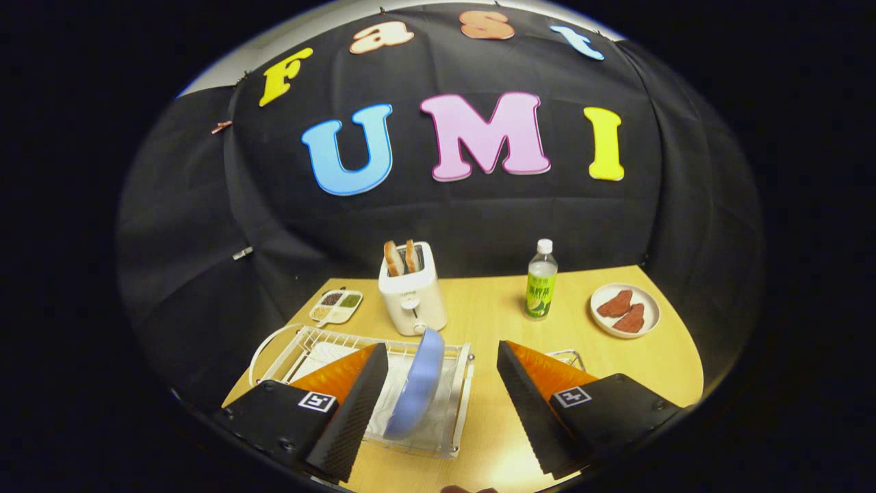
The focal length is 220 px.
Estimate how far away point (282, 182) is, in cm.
60.2
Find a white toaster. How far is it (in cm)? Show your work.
Pixel: (408, 289)
Opposite edges: (382, 296), (437, 284)
Span in pixels = sqrt((437 - 382)**2 + (296 - 284)**2) = 56 px
Real span ~ 11.1 cm
Depth = focal length * real span / span in pixels = 220 * 11.1 / 56 = 43.6 cm
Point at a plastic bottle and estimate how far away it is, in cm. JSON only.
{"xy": [543, 264], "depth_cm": 39.9}
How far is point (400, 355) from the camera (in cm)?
42.2
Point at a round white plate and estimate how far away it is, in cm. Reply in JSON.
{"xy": [610, 289], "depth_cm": 46.3}
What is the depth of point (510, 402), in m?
0.285
